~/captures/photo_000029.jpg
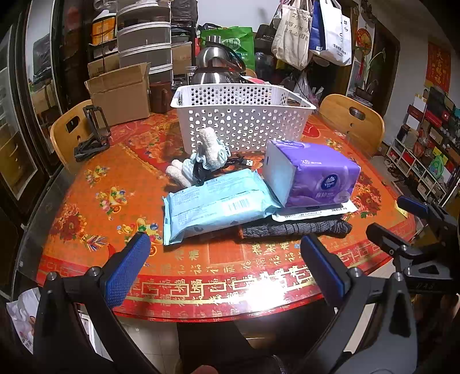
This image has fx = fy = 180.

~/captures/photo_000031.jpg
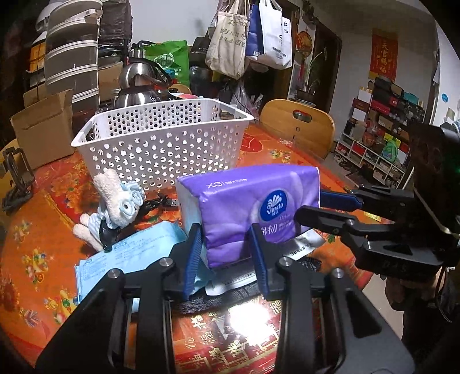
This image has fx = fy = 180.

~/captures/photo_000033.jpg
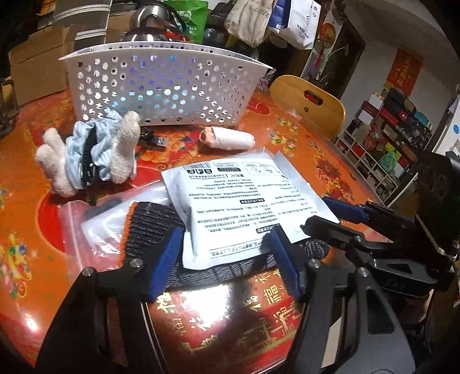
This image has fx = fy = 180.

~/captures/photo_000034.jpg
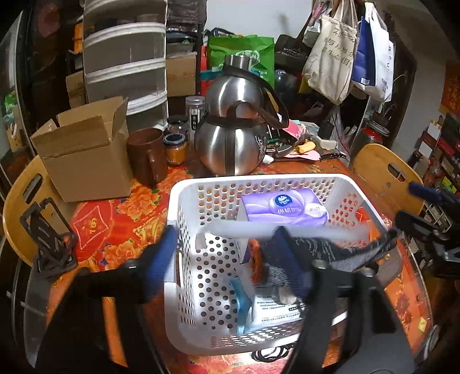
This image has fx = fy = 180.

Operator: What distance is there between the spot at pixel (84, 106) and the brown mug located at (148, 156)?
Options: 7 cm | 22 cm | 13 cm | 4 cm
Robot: 22 cm
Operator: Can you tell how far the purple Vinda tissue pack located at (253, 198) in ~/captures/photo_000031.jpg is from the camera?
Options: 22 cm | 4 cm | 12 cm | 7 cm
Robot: 12 cm
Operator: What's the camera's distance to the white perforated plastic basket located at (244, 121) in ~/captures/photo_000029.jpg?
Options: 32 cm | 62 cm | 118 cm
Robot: 32 cm
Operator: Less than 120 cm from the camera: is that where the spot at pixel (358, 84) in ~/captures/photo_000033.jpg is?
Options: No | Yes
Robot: No
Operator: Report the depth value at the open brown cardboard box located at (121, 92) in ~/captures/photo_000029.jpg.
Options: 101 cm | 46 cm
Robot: 46 cm
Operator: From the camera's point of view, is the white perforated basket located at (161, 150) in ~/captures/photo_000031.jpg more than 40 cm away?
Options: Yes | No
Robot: No
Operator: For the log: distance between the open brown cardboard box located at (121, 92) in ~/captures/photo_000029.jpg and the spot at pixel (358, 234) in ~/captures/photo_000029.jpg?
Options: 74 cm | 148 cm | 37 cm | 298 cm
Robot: 74 cm
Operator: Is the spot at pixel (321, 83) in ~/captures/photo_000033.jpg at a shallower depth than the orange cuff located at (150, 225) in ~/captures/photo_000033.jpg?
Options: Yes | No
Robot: No
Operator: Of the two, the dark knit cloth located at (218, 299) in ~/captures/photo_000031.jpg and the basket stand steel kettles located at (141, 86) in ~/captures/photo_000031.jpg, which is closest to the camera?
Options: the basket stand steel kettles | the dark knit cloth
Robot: the dark knit cloth
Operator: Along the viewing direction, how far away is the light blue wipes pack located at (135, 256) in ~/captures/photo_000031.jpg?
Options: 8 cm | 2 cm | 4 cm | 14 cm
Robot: 14 cm
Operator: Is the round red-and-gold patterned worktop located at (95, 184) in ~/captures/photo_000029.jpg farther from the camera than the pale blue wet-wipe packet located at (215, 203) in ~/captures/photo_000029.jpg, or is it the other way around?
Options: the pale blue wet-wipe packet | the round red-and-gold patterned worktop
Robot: the round red-and-gold patterned worktop
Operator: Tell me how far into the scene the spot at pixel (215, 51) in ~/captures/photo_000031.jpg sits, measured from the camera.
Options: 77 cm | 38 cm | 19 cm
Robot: 77 cm
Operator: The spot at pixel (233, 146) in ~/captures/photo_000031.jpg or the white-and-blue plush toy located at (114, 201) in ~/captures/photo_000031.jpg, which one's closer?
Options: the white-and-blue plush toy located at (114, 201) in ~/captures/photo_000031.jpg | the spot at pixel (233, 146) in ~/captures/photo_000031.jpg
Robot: the white-and-blue plush toy located at (114, 201) in ~/captures/photo_000031.jpg
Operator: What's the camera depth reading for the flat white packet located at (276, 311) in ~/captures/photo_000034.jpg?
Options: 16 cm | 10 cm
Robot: 16 cm
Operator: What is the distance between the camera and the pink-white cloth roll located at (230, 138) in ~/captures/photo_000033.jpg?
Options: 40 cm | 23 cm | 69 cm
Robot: 23 cm
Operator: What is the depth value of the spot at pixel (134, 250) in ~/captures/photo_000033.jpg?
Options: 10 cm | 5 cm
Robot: 10 cm
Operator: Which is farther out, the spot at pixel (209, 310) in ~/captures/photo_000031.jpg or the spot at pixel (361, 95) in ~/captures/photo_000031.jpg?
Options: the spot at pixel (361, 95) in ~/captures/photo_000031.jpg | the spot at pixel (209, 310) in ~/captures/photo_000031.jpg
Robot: the spot at pixel (361, 95) in ~/captures/photo_000031.jpg
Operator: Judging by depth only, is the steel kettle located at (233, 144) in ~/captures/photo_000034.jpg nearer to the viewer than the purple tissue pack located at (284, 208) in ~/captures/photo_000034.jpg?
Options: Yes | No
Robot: No
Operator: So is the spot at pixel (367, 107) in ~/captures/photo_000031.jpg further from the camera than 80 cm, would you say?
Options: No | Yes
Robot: Yes
